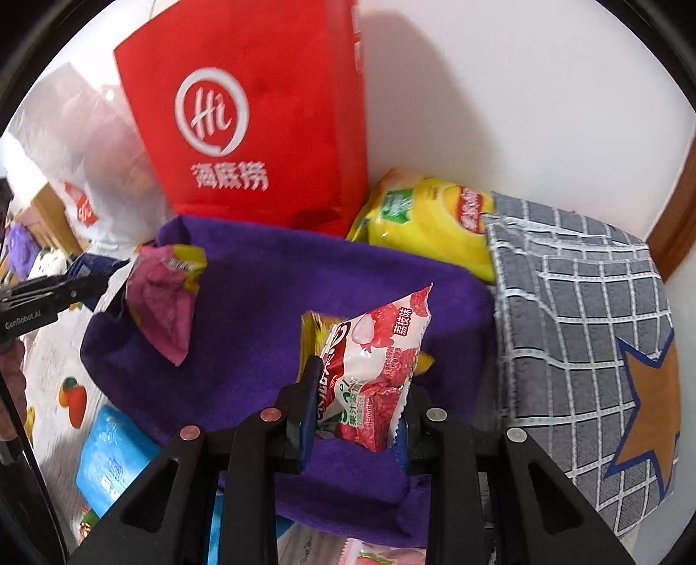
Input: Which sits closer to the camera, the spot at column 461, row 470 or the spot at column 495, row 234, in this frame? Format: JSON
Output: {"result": "spot at column 461, row 470"}
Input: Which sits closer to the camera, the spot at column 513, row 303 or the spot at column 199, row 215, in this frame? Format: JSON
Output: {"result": "spot at column 513, row 303"}
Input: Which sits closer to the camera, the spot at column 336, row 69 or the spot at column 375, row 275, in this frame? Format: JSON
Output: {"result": "spot at column 336, row 69"}
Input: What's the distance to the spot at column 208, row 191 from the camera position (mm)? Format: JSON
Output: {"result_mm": 229}
